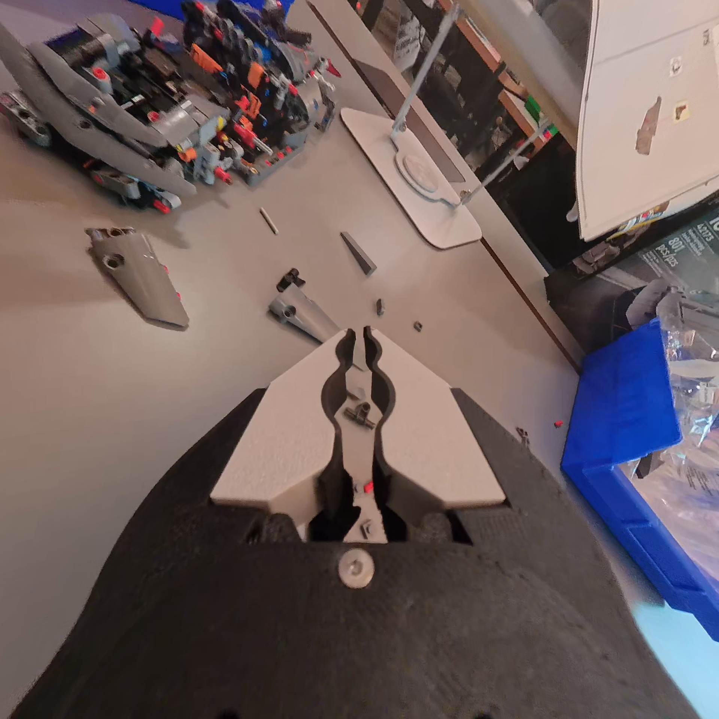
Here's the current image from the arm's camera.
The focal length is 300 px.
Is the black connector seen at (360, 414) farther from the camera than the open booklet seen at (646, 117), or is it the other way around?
That would be the open booklet.
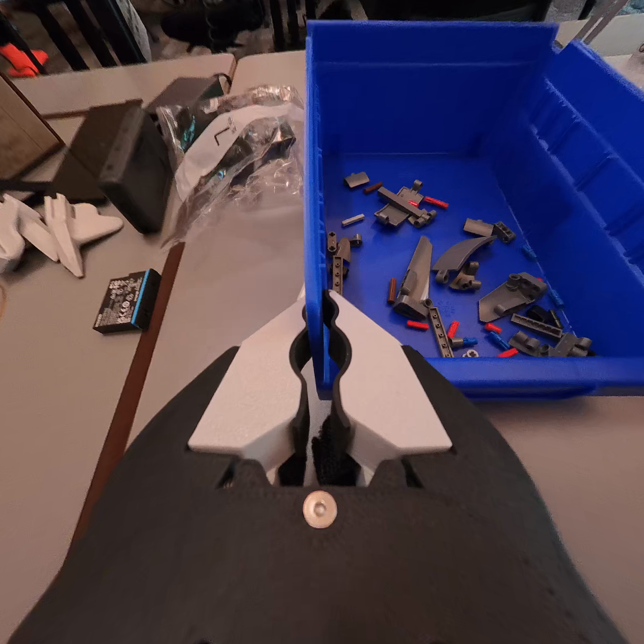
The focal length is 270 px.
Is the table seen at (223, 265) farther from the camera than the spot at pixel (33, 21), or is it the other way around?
That would be the spot at pixel (33, 21).
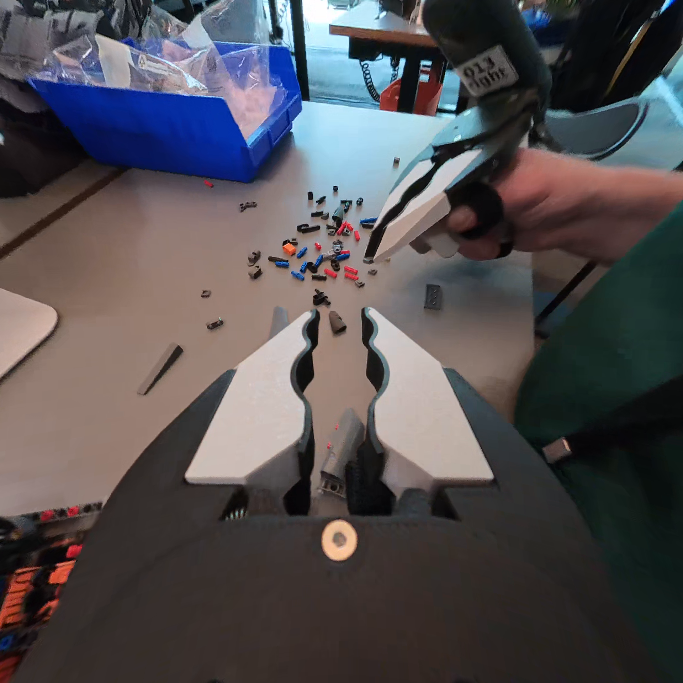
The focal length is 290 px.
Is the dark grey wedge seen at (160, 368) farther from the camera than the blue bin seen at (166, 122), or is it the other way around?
That would be the blue bin.
